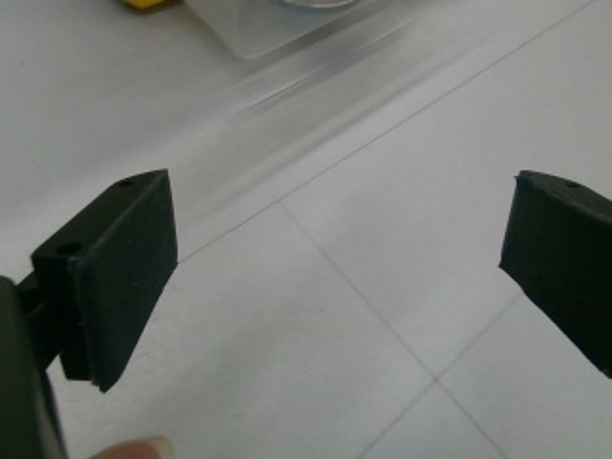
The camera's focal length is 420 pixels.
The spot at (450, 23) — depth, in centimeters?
The spot at (450, 23) sits about 24.2 cm away.
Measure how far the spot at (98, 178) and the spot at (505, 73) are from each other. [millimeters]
~214 mm
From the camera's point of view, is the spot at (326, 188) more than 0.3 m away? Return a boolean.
False
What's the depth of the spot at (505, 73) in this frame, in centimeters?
I'd estimate 22.6 cm.
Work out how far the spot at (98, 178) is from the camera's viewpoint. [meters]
The spot at (98, 178) sits about 0.175 m away.
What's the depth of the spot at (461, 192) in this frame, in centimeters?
18.5 cm.
